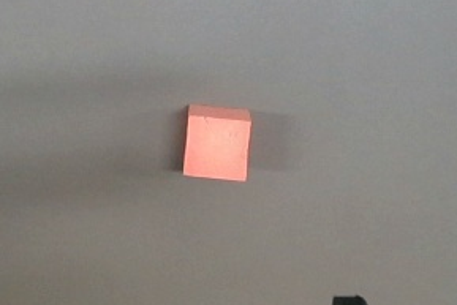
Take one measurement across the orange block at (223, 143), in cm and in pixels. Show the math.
True size ≈ 5.8 cm
Opposite edges: (187, 140), (247, 146)
Size in pixels = √((247 − 187)² + (146 − 140)²) = 60 px
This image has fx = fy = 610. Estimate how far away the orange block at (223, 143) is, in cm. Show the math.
Depth = focal length × true size / size in pixels = 610 × 5.8 / 60 = 59.0 cm
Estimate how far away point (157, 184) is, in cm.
66.4
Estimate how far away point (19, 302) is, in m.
0.694
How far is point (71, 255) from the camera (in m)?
0.682
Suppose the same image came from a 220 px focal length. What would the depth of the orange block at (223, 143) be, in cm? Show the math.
Depth = focal length × true size / size in pixels = 220 × 5.8 / 60 = 21.3 cm
